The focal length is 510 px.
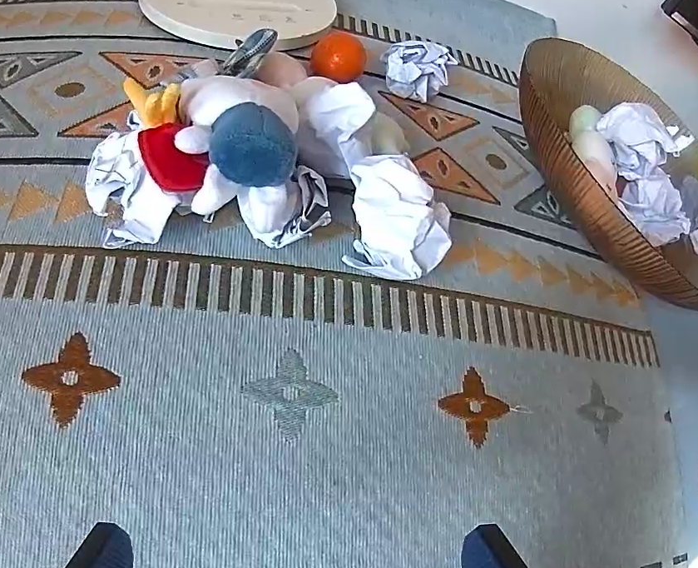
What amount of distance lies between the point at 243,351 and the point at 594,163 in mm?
266

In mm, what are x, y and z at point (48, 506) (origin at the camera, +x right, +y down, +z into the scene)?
(-122, 86, 167)

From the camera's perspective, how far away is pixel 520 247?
0.336 metres

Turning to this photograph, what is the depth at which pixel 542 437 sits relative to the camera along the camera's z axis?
268 millimetres

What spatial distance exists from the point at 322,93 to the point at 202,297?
0.121 m

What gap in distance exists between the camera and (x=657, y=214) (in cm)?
33.7

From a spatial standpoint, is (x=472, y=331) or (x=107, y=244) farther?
(x=472, y=331)

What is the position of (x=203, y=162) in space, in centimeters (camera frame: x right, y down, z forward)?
(-5.9, -5.2, 20.5)

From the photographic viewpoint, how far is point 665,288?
0.299 metres

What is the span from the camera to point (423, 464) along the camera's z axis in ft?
0.770

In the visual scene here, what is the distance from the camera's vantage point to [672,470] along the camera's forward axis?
0.299 metres

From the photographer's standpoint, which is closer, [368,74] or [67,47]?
[67,47]

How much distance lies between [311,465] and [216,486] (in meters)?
0.044

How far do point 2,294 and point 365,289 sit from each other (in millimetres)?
185

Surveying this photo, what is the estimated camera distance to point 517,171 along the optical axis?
38.1cm

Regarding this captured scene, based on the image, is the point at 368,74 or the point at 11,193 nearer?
the point at 11,193

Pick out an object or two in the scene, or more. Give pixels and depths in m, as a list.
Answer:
- orange (338, 57): 0.328 m

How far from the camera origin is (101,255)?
23.1cm
